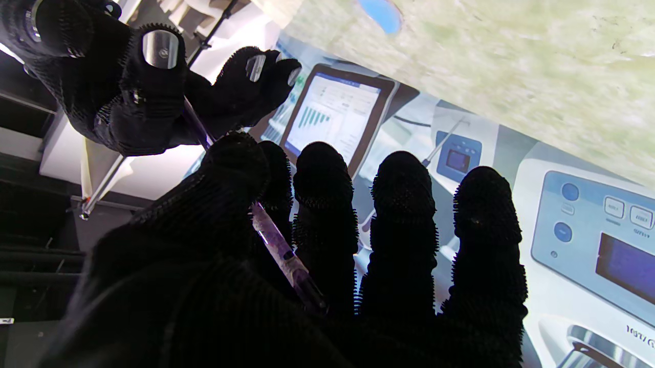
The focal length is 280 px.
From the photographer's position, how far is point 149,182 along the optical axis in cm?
328.9

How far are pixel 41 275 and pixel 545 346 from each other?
350.0 centimetres

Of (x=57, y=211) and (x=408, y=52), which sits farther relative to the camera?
(x=57, y=211)

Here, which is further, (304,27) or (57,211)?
(57,211)

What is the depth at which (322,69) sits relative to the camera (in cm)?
101.7

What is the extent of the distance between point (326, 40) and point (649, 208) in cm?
74.2

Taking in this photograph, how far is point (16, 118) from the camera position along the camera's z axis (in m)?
2.85

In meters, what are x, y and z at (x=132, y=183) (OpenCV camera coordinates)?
(-2.247, 0.012, 3.252)

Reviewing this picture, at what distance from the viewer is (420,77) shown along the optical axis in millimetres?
580

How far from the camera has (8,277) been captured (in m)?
2.28

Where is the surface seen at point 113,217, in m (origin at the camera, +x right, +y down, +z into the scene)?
(-2.542, 0.425, 3.343)

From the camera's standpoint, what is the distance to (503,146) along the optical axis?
578mm

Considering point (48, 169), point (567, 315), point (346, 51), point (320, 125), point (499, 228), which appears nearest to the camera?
point (499, 228)

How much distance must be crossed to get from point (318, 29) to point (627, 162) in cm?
66.6

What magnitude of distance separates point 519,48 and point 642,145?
0.20m

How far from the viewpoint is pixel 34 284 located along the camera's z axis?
237.7cm

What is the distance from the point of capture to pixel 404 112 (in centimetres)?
74.5

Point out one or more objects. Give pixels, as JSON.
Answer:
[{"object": "rod", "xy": [279, 250]}]
